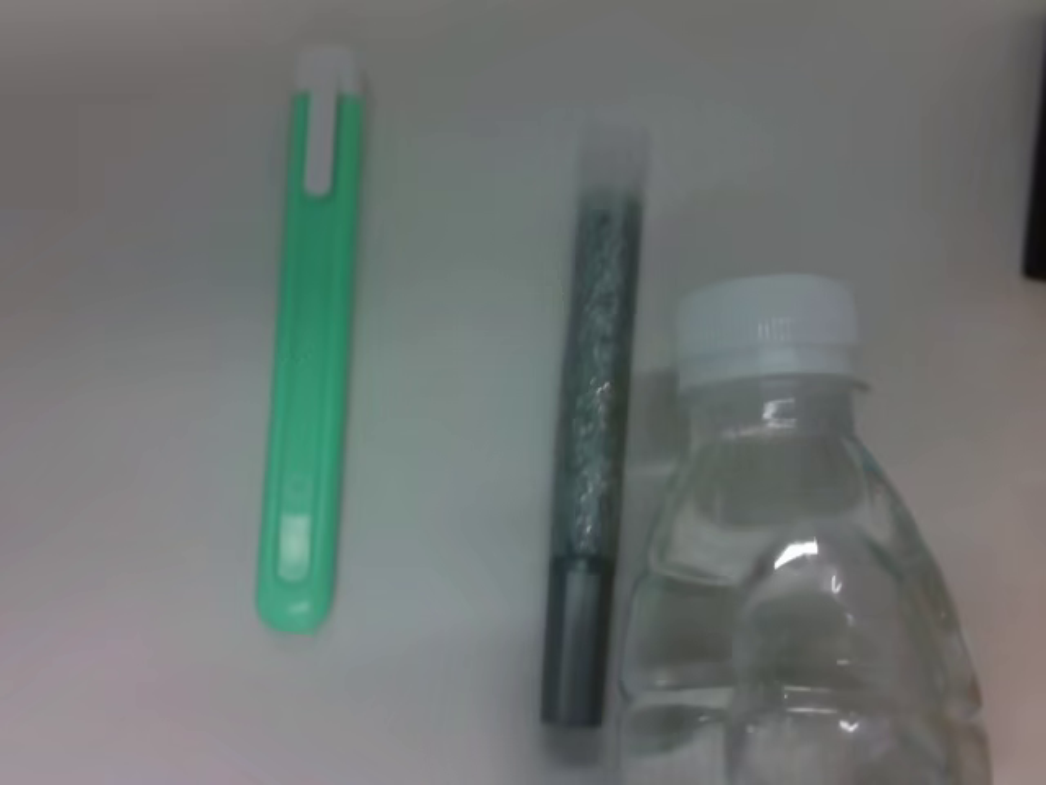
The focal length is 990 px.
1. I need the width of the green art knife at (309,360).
0.017 m
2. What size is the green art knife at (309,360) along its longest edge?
0.133 m
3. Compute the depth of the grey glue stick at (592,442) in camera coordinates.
0.214 m
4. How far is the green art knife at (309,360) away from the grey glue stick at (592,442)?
0.064 m
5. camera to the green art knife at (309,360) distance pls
0.216 m
